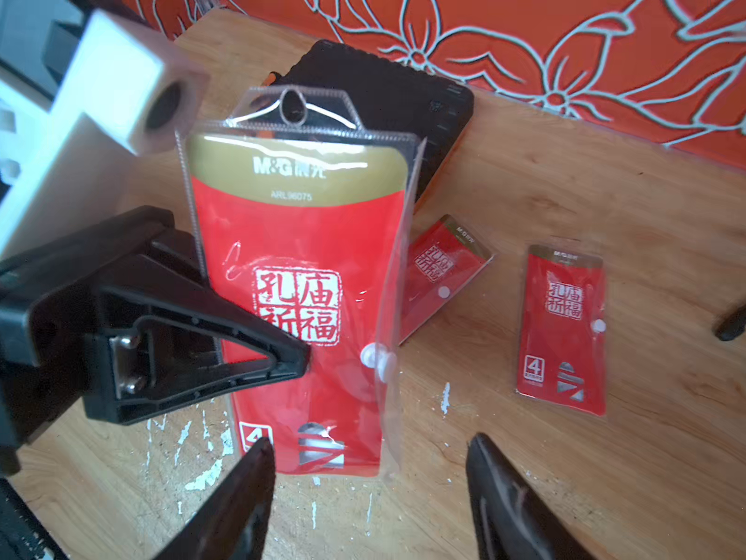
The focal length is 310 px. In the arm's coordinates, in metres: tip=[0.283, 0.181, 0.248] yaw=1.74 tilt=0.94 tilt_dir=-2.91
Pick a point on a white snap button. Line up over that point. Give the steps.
White snap button: at (378, 360)
Going straight down, the gripper lands at: (386, 450)
Offset right in the picture ≈ -0.002 m
Offset up in the picture ≈ 0.035 m
Picture right, in the arm's axes = (cos(yaw), sin(yaw)) = (cos(1.74), sin(1.74)) = (-0.168, 0.986)
Picture up, in the arm's axes = (-sin(yaw), cos(yaw)) = (-0.986, -0.168)
Move = offset right × picture right + offset up × picture up = -0.002 × (-0.168, 0.986) + 0.035 × (-0.986, -0.168) = (-0.034, -0.008) m
New position = tip + move = (0.283, 0.181) + (-0.034, -0.008) = (0.249, 0.173) m
Distance to move = √((-0.034)² + (-0.008)²) = 0.035 m
Lined up before moving (within 0.02 m)? 0.035 ≥ 0.02, so no
